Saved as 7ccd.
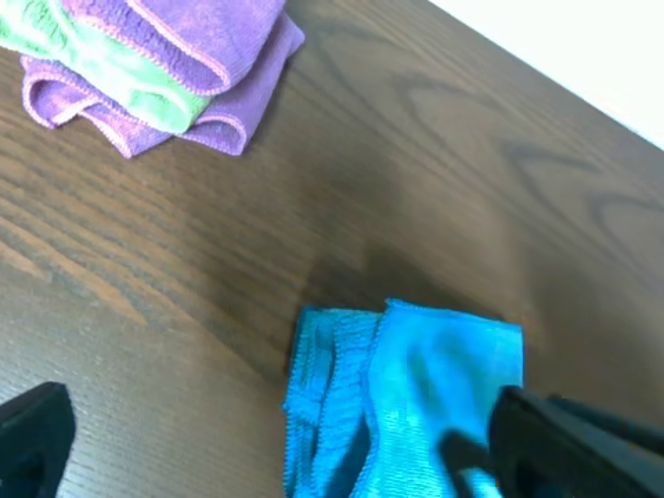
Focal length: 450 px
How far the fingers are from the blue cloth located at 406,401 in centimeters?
16.5 cm
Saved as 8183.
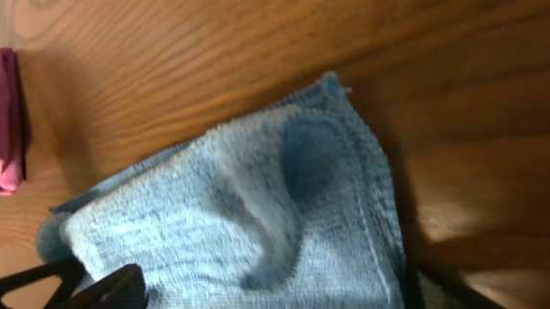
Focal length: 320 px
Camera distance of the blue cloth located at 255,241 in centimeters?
11.4 cm
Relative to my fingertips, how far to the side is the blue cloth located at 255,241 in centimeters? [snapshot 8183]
0.6 cm left
